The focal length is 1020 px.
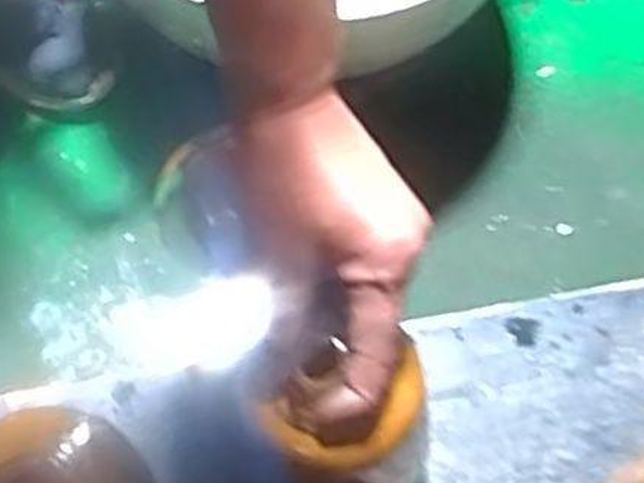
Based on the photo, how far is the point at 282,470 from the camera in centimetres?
78.6

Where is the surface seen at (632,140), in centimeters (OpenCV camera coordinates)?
(25.1, -8.1, 81.0)

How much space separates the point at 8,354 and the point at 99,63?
8.92 inches

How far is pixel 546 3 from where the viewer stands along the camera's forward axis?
2.843 feet

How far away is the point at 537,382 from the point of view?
2.004ft

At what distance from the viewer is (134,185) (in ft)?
2.55

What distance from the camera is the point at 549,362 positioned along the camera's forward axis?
2.026 ft

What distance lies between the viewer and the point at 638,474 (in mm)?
564

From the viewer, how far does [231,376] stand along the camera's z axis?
31.41 inches

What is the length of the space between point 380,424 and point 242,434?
370 mm

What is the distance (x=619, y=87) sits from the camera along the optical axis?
82.8 centimetres

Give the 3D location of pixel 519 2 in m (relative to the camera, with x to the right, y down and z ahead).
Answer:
(0.170, -0.205, 0.865)

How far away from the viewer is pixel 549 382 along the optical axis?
0.61 m

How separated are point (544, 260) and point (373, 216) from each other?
40.4cm

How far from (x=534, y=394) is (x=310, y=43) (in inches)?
12.33

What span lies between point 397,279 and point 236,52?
106 mm

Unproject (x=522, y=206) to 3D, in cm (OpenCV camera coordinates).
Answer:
(15.6, -2.7, 78.4)
